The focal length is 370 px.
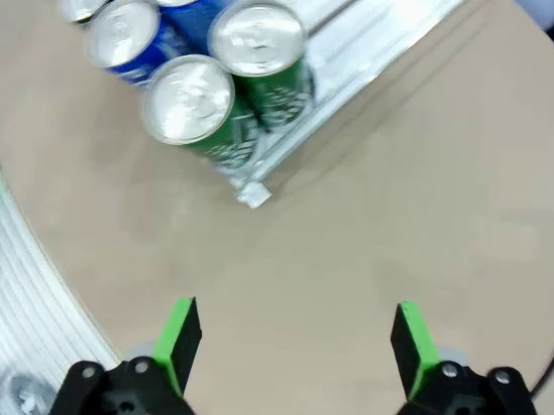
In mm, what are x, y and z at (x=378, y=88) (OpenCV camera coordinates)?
(94, -111, 314)

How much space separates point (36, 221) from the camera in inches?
14.22

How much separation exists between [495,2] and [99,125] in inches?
17.87

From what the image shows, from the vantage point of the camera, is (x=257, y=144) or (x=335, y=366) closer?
(x=257, y=144)

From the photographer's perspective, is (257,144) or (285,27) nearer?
(285,27)

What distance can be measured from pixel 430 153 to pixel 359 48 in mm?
118

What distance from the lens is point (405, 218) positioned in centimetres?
31.1

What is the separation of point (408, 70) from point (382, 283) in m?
0.20

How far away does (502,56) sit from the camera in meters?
0.30

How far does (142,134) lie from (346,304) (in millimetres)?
258

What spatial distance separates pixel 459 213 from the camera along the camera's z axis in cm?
30.5

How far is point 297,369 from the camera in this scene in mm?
323

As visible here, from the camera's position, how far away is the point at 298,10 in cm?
32.1

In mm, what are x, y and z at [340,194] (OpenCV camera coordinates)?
(56, -11, 319)

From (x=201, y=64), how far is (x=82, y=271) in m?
0.28

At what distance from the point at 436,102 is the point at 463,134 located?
0.04 m

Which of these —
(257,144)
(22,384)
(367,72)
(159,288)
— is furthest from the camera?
(22,384)

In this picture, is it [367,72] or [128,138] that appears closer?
[367,72]

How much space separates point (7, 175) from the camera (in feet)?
1.22

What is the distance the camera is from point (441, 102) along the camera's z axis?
0.31 meters

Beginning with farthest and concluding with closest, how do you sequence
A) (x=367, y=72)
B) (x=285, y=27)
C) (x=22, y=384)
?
(x=22, y=384) → (x=367, y=72) → (x=285, y=27)

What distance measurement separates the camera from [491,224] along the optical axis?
11.82 inches

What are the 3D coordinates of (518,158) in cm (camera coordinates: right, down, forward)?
(23.4, -4.8, 29.7)
